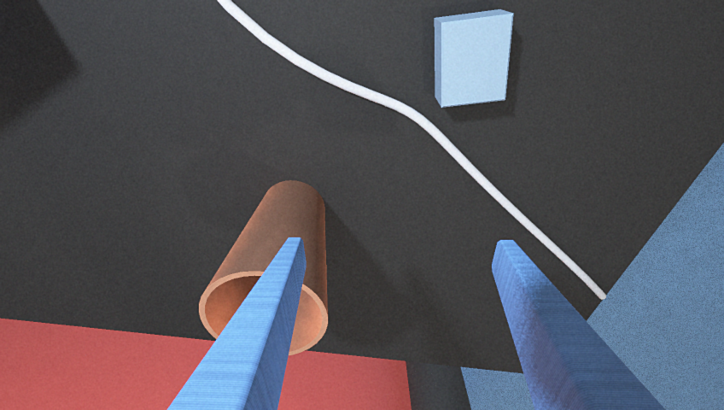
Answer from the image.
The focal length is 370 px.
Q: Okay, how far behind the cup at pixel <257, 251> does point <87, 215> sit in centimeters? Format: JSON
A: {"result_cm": 9.6}
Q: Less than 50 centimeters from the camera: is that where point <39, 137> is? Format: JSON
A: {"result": true}
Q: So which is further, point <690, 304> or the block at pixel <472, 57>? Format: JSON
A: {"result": "point <690, 304>"}
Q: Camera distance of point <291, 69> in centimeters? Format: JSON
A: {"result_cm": 22.7}
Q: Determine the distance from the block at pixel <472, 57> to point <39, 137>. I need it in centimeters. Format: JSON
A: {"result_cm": 28.7}
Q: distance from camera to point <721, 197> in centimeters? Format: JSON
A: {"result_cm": 139.5}
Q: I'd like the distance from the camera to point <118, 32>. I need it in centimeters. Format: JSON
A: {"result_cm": 21.5}
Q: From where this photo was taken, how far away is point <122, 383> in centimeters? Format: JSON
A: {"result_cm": 56.2}
